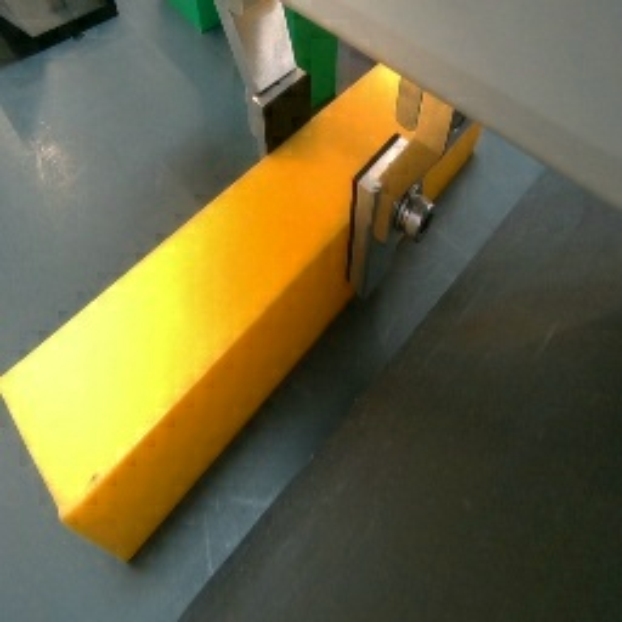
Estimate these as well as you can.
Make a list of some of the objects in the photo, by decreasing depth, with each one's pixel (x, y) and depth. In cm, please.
- black plastic part: [20, 44]; 25.0 cm
- green block: [314, 47]; 18.9 cm

